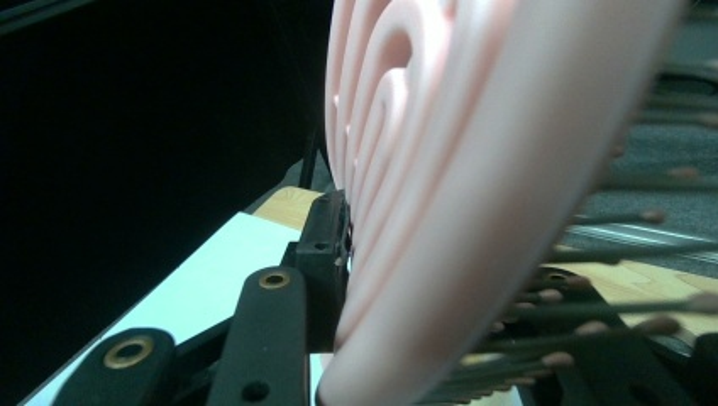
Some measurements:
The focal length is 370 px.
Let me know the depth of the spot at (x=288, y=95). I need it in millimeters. about 1483 mm
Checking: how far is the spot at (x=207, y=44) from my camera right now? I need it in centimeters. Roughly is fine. about 113 cm
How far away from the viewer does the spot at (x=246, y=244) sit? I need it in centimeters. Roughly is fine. about 53 cm
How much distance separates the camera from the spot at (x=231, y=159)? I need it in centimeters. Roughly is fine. about 127 cm
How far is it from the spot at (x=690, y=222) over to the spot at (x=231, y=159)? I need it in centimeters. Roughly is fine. about 143 cm
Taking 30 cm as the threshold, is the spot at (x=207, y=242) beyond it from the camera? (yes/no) yes
